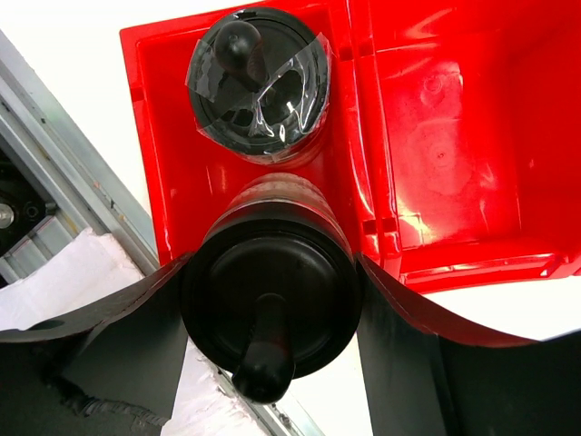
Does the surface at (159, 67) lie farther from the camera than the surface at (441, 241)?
no
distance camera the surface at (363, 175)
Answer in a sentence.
Looking through the camera, the surface at (363, 175) is about 7.2 inches away.
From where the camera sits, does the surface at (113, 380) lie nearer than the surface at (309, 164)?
yes
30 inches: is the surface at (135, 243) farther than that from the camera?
no
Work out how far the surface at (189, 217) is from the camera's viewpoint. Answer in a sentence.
From the viewpoint of this photo, the surface at (189, 217) is 8.5 inches away.
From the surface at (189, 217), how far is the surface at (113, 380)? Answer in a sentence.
The actual distance between the surface at (189, 217) and the surface at (113, 380) is close to 5.8 inches.
